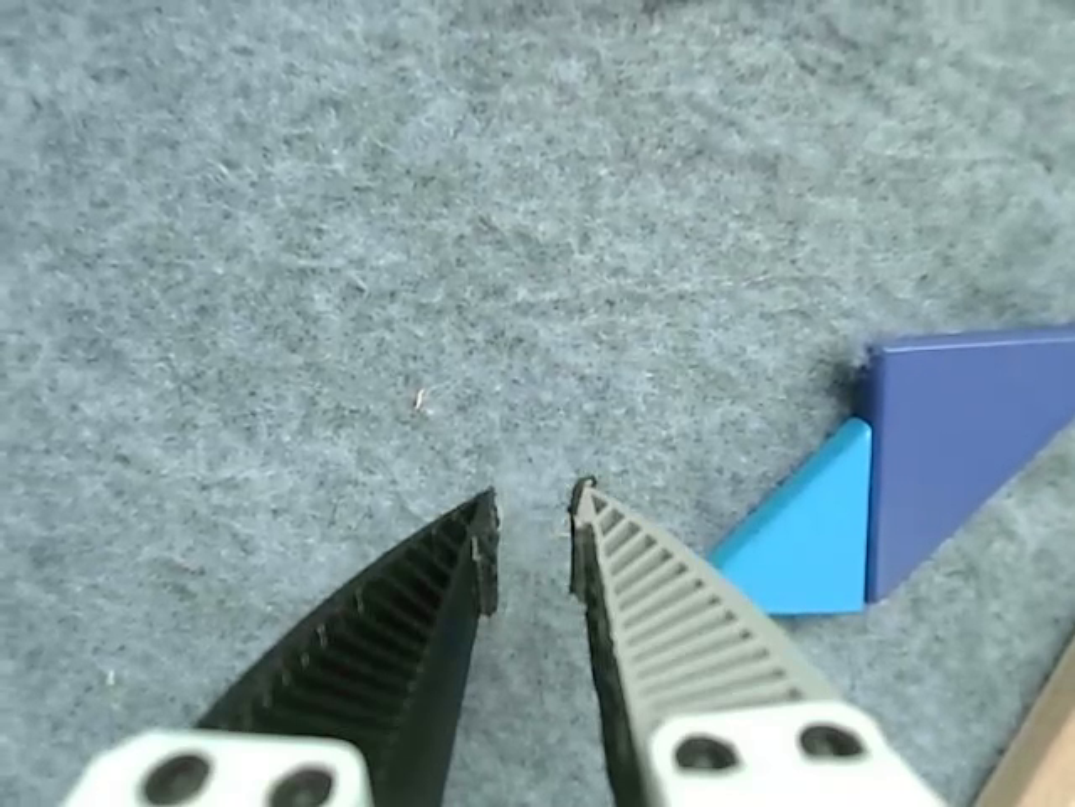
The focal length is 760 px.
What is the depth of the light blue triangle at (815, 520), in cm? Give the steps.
Physical span ≈ 2.0 cm
Opposite edges: (781, 485), (865, 572)
Apparent span = √((865 − 781)² + (572 − 485)²) = 121 px
Distance = focal length × physical span / apparent span = 760 × 2.0 / 121 = 12.6 cm
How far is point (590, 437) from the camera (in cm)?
13.8
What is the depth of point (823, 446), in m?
0.137
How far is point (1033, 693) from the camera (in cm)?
14.6
